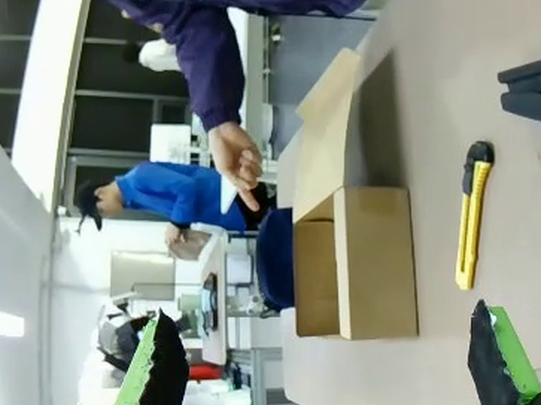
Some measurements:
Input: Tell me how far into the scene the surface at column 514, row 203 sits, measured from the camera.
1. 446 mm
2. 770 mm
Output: 1.
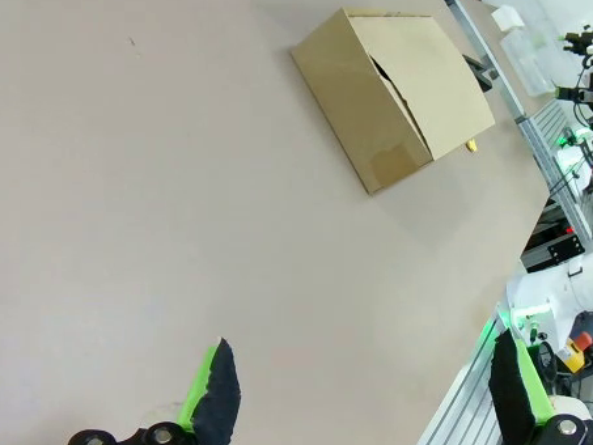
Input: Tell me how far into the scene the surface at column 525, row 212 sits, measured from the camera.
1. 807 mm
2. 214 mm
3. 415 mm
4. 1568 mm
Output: 1.
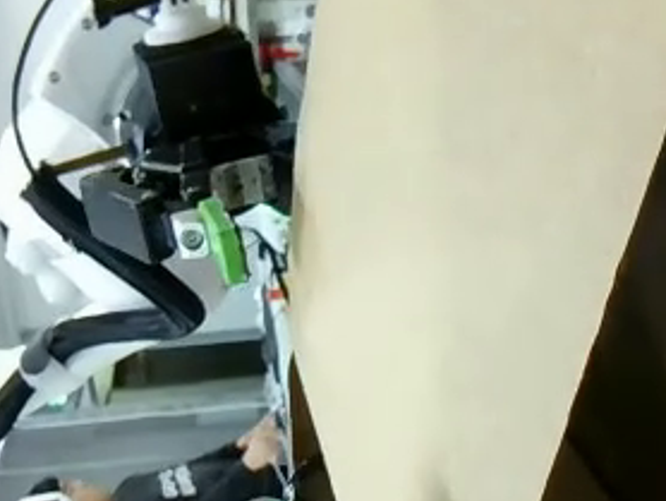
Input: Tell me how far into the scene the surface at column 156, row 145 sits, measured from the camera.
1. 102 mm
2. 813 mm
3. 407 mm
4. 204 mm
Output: 3.
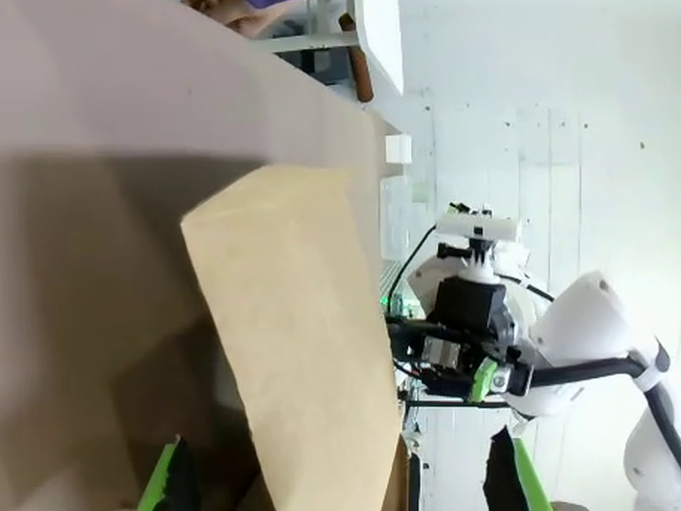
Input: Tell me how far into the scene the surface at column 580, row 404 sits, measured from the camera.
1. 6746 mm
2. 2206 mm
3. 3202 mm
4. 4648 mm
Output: 3.
